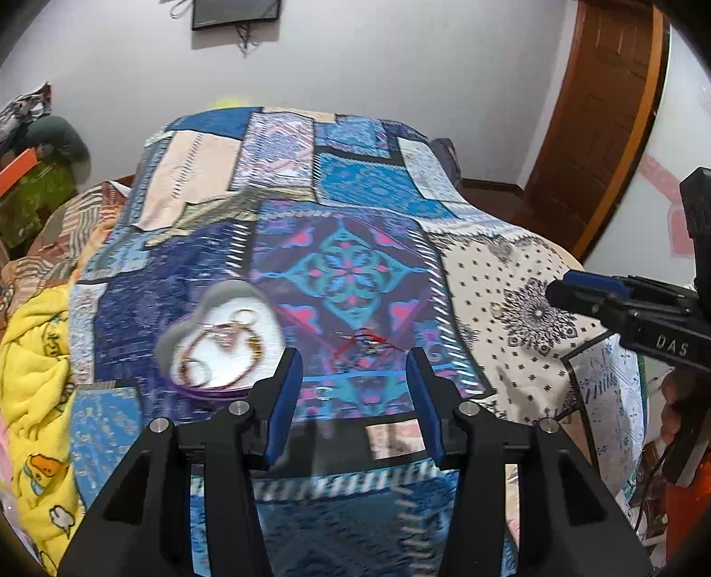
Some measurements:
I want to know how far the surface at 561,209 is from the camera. ~150.2 cm
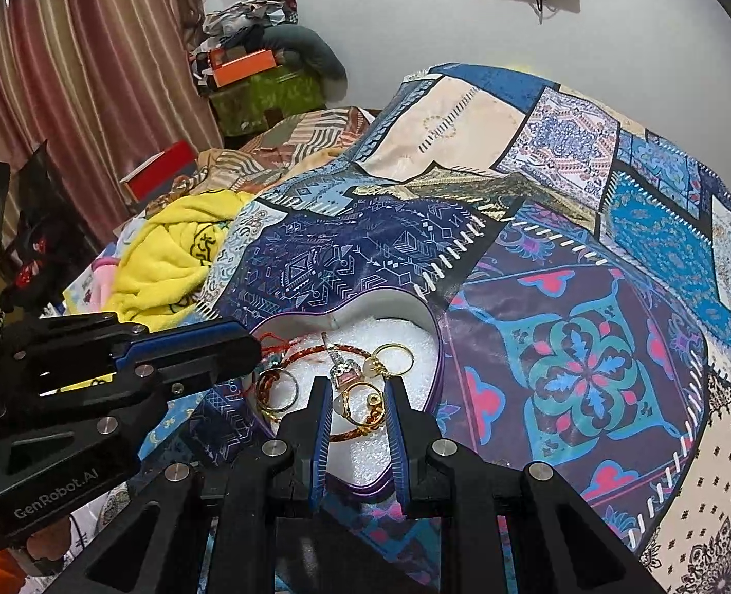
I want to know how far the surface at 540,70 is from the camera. ~84.6 cm
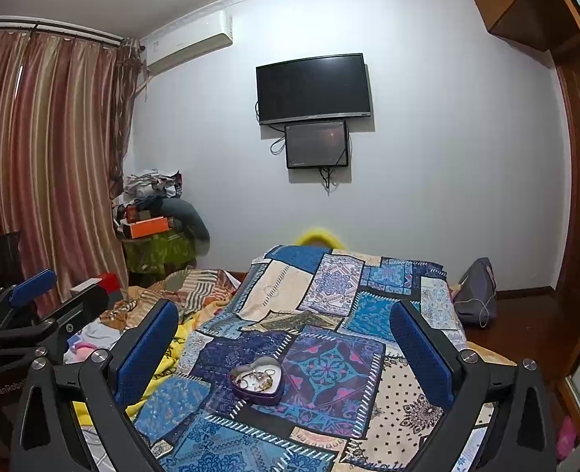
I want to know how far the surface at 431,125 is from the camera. ~128.7 cm
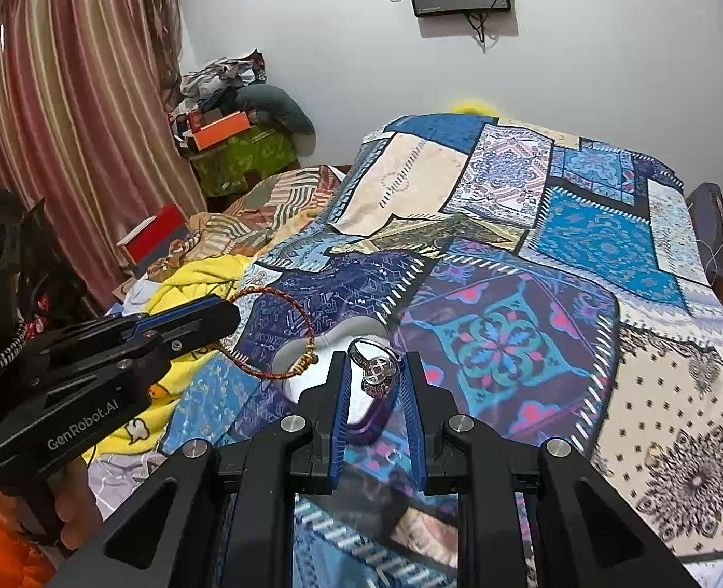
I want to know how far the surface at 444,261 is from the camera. ~32.5 cm
